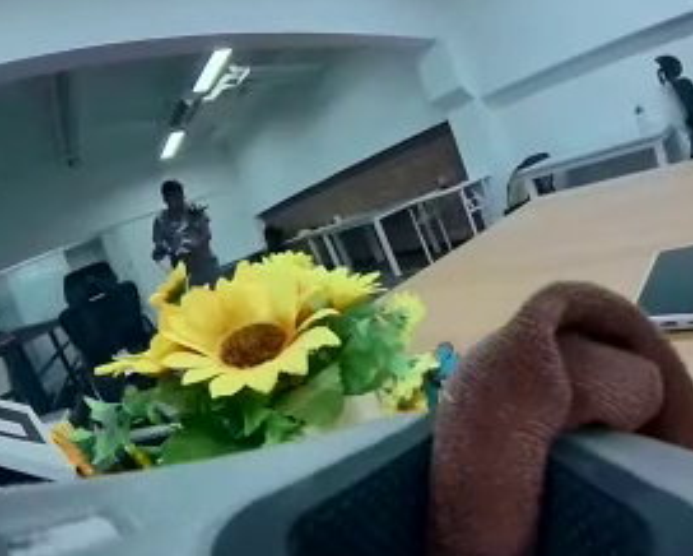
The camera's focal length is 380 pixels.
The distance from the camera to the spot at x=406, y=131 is 13 feet.
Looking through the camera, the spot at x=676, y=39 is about 6 feet away.
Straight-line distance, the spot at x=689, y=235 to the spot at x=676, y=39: 9 feet.
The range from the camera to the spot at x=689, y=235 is 1 foot.
